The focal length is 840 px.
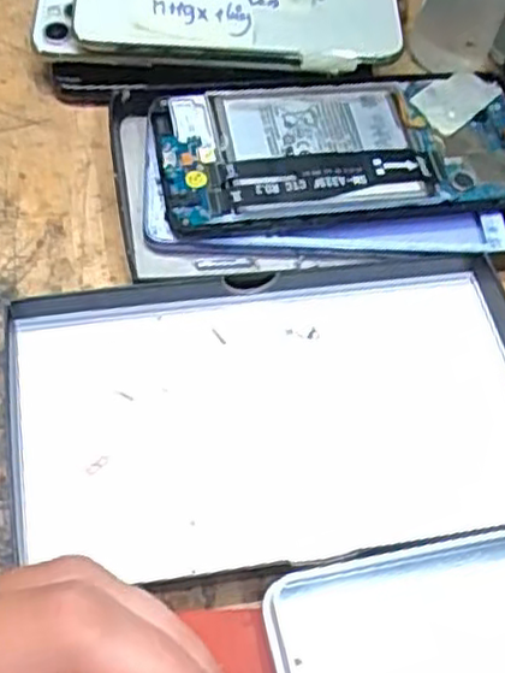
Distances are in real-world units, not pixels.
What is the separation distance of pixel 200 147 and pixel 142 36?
0.186ft

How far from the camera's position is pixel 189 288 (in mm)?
299

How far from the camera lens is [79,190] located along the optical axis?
331mm

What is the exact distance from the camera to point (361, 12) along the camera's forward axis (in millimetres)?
348

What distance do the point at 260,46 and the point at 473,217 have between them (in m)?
0.11

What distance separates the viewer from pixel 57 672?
0.16 metres

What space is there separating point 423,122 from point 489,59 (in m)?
0.07

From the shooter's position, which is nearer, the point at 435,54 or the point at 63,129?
the point at 63,129

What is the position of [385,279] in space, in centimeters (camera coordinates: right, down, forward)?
(5.0, -2.1, 31.6)

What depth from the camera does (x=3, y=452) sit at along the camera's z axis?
0.27 meters

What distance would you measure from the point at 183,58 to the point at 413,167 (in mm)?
106

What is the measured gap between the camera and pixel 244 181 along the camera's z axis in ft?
1.04

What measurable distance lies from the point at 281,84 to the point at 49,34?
101 mm

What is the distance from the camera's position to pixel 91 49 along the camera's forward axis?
1.126ft

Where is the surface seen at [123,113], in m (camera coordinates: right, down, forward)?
(-0.054, -0.093, 0.346)

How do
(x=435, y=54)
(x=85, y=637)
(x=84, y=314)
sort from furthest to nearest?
(x=435, y=54), (x=84, y=314), (x=85, y=637)

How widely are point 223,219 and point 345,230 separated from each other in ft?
0.16

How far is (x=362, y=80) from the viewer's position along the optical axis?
35.3 centimetres

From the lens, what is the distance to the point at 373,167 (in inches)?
12.78

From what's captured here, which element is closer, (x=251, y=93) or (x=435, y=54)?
(x=251, y=93)

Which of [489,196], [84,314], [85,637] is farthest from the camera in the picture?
[489,196]

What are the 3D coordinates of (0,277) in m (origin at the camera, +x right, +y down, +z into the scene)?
(-0.093, -0.022, 0.307)

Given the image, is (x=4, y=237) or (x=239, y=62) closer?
(x=4, y=237)
